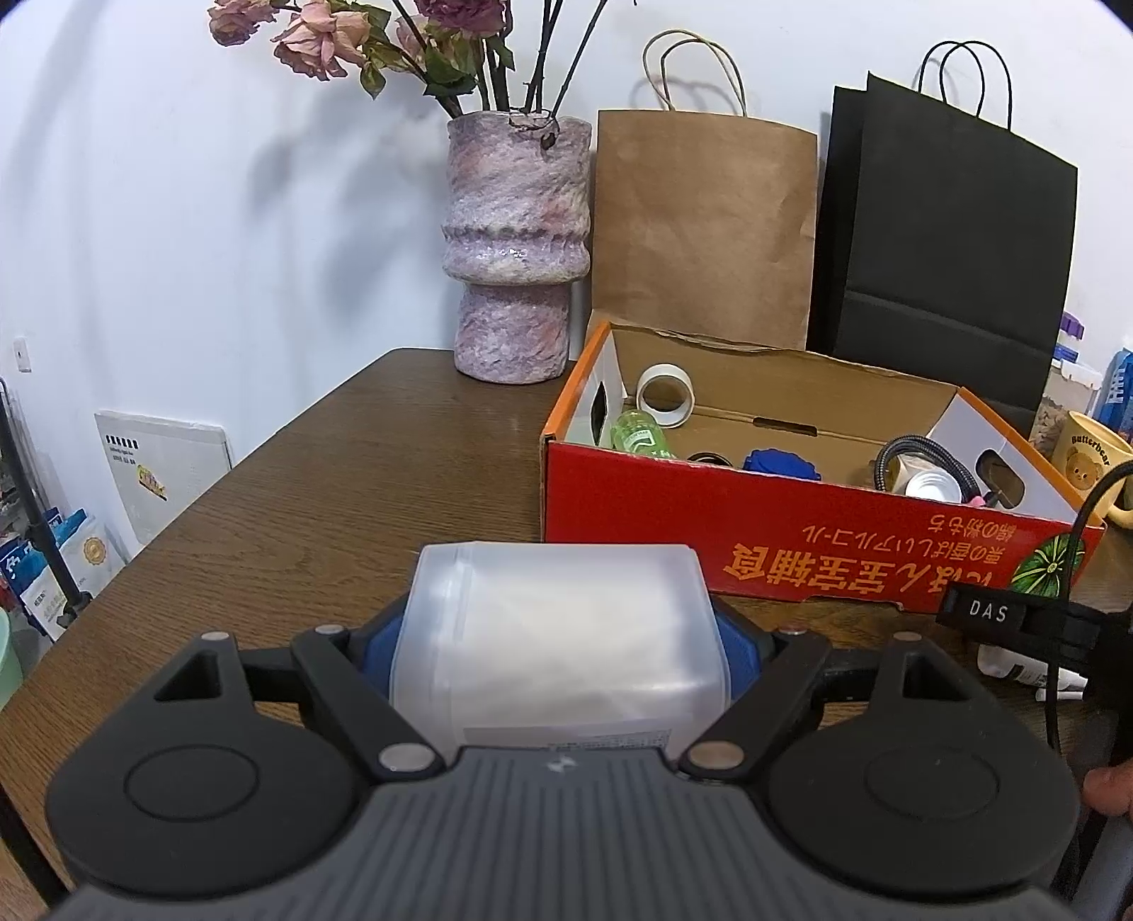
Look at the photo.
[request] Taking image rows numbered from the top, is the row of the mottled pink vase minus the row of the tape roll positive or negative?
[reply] negative
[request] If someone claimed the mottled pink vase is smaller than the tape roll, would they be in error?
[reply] yes
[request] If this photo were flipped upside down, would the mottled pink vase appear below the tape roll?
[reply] yes
